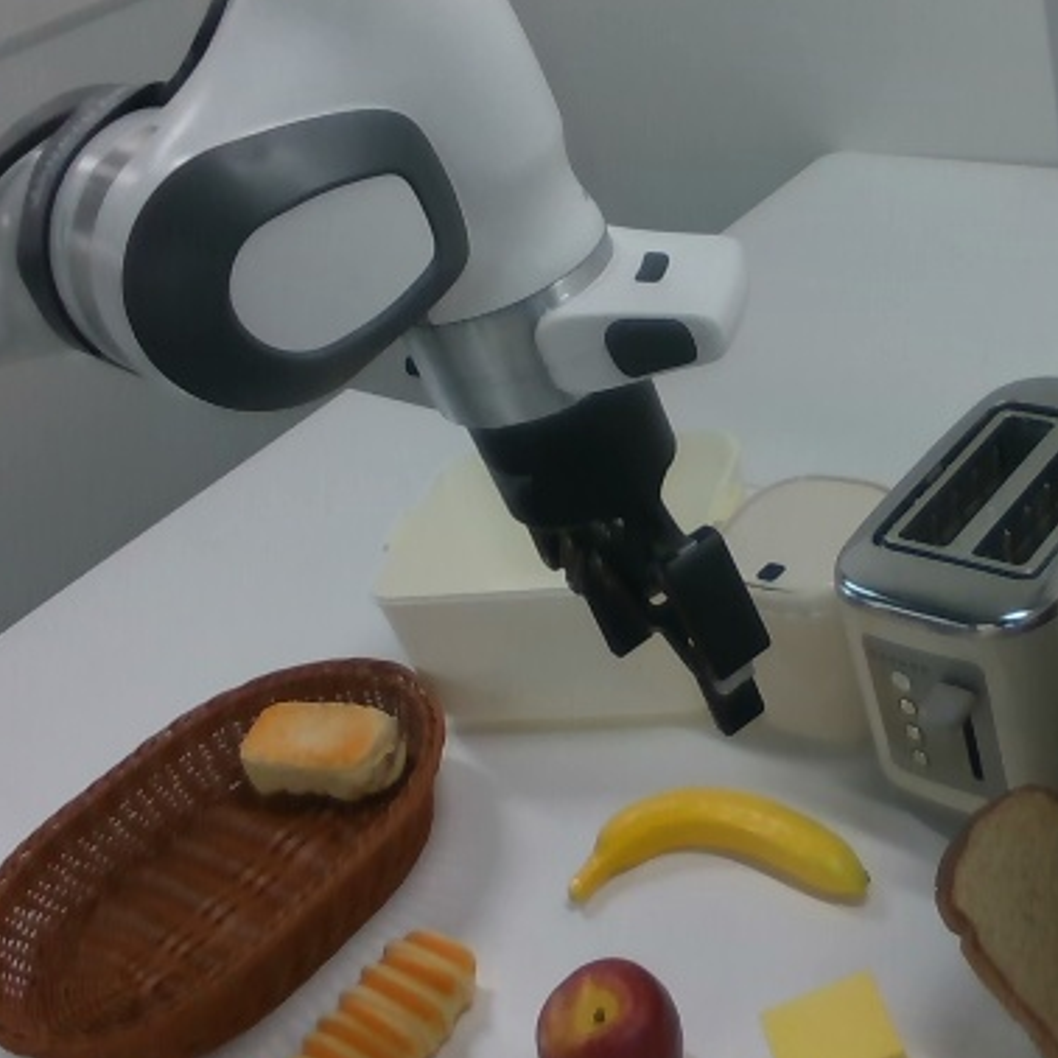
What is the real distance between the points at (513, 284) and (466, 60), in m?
0.08
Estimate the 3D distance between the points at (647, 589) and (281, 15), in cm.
26.5
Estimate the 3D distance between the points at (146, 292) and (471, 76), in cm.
12.9
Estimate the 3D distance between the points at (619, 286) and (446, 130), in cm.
8.7
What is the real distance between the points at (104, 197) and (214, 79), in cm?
5.1
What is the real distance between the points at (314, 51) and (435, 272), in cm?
8.0
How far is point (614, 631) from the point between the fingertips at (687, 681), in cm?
4.6
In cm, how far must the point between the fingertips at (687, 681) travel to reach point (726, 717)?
5.1
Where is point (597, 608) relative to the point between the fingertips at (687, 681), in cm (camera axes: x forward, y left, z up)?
1.4, 4.1, 3.1
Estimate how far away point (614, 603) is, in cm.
77.4
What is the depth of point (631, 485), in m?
0.66
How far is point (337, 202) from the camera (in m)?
0.53
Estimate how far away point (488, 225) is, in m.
0.59
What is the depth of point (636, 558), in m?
0.67
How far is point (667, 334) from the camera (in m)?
0.61
